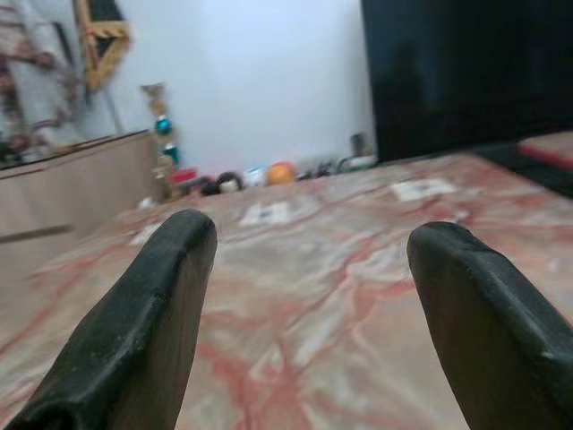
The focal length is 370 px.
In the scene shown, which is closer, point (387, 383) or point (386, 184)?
point (387, 383)

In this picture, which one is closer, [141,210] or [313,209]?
[313,209]

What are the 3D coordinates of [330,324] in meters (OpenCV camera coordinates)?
(0.043, 0.110, 0.364)

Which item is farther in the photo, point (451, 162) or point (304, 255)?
point (451, 162)

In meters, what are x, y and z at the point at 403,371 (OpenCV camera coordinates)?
(0.092, 0.125, 0.290)

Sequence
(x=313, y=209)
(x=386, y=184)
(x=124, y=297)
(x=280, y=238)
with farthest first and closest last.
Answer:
(x=386, y=184) > (x=313, y=209) > (x=280, y=238) > (x=124, y=297)

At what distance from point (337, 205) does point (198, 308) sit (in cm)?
65.5

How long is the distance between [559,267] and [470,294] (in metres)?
0.41

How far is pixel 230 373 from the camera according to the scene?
1.054 ft

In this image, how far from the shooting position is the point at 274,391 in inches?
11.53

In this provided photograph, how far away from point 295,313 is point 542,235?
338 mm

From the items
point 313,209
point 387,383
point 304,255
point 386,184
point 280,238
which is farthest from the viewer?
point 386,184

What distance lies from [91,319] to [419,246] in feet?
0.26

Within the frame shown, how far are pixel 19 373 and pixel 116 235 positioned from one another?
0.45 metres

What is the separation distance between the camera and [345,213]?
0.68 metres

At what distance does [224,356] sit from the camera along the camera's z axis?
1.130 feet

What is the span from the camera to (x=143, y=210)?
36.85 inches

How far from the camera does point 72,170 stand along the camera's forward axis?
37.49 inches

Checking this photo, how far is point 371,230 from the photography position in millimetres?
578

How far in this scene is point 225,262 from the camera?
22.00 inches

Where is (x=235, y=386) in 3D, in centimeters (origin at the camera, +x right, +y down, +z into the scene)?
(-4.4, 14.4, 30.5)

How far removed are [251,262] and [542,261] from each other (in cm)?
36.6

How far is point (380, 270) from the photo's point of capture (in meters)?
0.45
